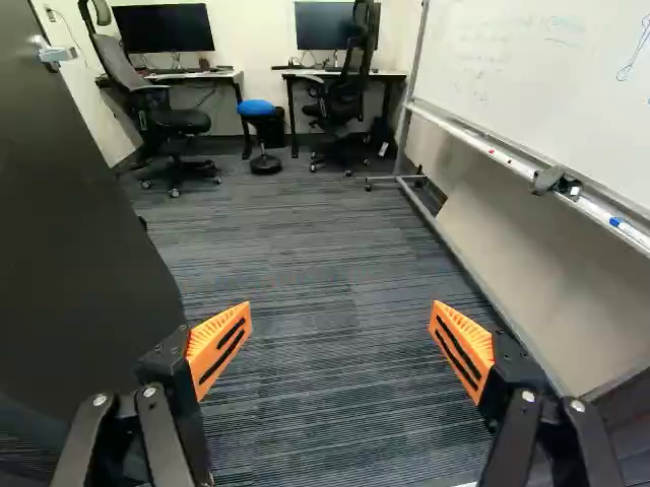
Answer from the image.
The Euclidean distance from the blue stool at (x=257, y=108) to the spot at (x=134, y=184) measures 1307 millimeters.
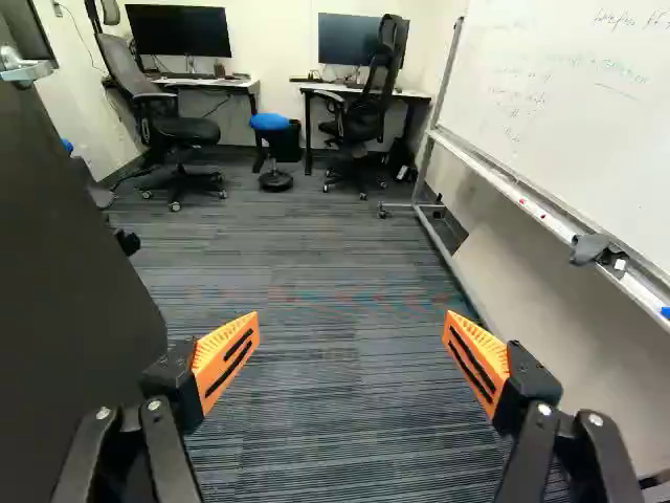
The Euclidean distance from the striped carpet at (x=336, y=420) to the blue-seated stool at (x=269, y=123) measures 2009 millimeters.
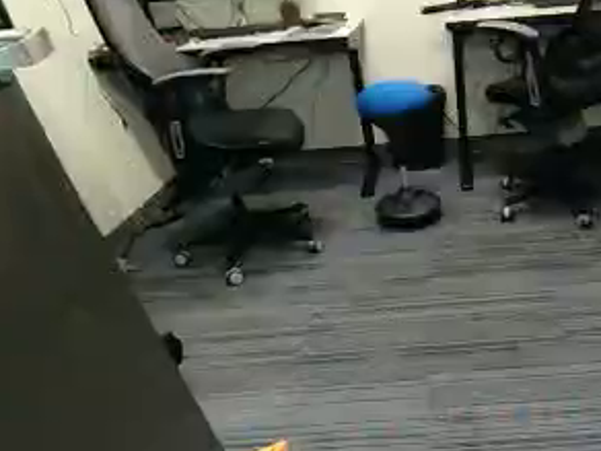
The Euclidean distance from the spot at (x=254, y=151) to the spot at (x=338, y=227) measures 602 millimeters.
